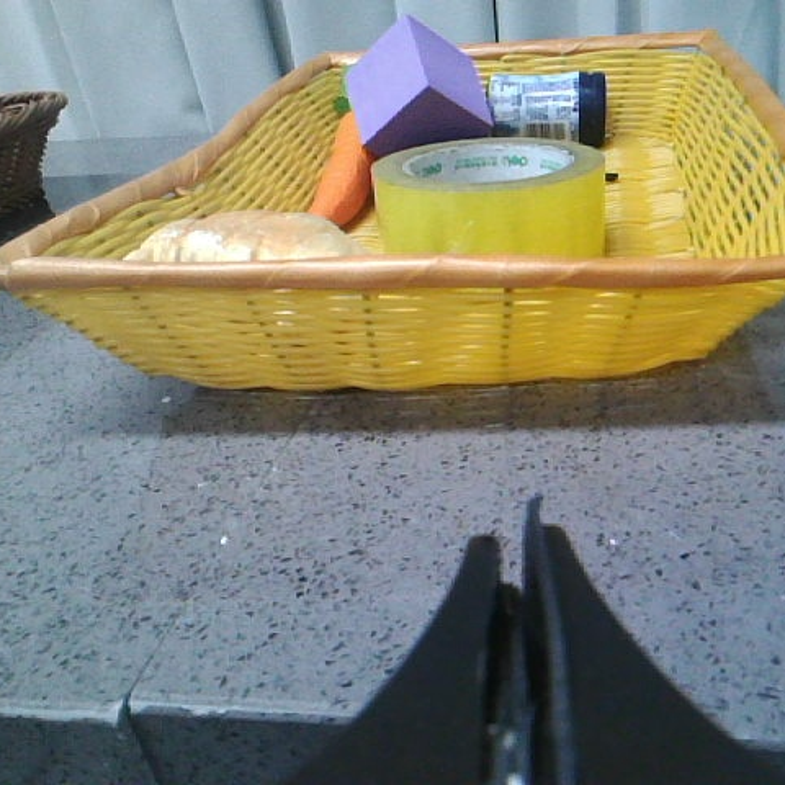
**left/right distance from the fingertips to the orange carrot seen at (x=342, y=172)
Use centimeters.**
10 centimeters left.

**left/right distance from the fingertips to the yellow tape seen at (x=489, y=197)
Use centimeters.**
1 centimeter left.

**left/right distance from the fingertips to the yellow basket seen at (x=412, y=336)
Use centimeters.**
4 centimeters left.

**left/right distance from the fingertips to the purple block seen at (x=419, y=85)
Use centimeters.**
5 centimeters left.

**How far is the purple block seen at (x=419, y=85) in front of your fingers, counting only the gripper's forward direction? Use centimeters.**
Approximately 39 centimeters.

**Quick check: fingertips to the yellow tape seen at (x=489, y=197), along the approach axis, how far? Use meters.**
Approximately 0.24 meters.

